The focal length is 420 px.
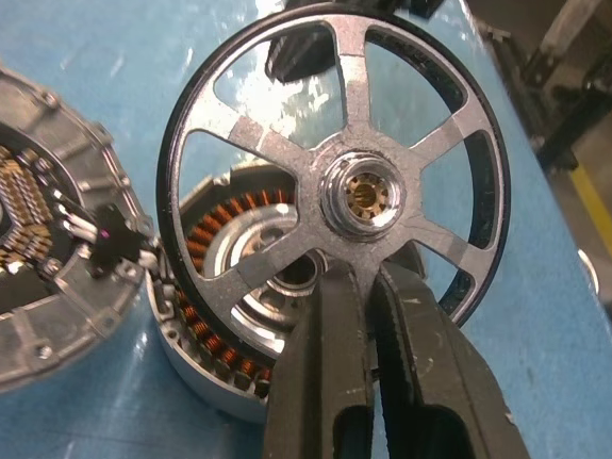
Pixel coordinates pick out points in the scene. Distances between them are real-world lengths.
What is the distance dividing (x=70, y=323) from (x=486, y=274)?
10.5 cm

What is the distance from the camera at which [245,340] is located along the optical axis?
0.094m

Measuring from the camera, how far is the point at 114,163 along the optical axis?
0.447 ft

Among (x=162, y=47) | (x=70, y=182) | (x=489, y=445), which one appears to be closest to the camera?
(x=489, y=445)

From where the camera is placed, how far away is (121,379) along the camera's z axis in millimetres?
137

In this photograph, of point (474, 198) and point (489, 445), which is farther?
point (474, 198)

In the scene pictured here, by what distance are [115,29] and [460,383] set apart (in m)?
0.283

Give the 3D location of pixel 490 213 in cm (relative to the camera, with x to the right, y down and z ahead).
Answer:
(4.6, -0.4, 10.3)

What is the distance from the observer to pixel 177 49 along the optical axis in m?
0.261

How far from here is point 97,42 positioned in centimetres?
24.8

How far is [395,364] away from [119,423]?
10.3 cm

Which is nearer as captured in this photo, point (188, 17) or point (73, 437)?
point (73, 437)

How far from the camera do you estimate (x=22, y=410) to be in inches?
4.97

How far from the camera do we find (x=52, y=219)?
11.8cm

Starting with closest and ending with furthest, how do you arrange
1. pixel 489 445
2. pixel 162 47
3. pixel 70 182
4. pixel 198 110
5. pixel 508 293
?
pixel 489 445, pixel 198 110, pixel 70 182, pixel 508 293, pixel 162 47

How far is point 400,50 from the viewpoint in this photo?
0.324 ft

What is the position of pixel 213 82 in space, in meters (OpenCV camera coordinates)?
(-0.020, -0.031, 0.090)

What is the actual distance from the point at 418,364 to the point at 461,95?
6.5 cm

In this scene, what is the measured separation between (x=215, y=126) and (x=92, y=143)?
66 millimetres

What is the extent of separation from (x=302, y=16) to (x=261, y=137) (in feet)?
0.099

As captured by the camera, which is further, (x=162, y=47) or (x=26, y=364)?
(x=162, y=47)

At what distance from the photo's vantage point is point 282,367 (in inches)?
2.62

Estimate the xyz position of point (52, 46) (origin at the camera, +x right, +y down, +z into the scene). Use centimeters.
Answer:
(-14.1, -10.2, 23.6)
